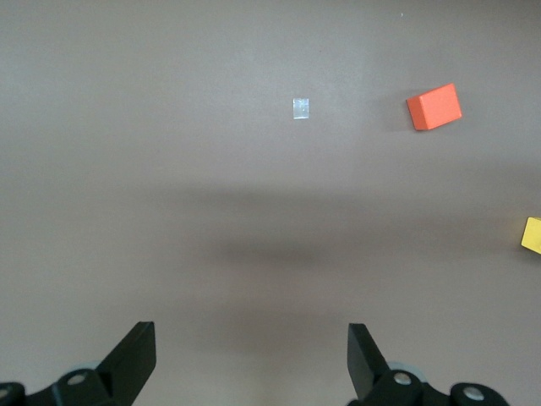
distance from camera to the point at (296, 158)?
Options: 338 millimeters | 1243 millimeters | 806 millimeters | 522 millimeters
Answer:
522 millimeters
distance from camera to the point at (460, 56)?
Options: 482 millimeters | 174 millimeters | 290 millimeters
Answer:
482 millimeters
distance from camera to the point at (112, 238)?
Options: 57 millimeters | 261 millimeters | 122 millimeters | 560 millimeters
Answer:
560 millimeters
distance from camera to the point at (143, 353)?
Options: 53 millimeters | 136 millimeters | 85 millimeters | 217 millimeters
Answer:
136 millimeters
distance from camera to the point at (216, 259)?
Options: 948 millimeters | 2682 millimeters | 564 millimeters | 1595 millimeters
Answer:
564 millimeters
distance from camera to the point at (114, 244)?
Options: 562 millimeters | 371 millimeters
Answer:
562 millimeters
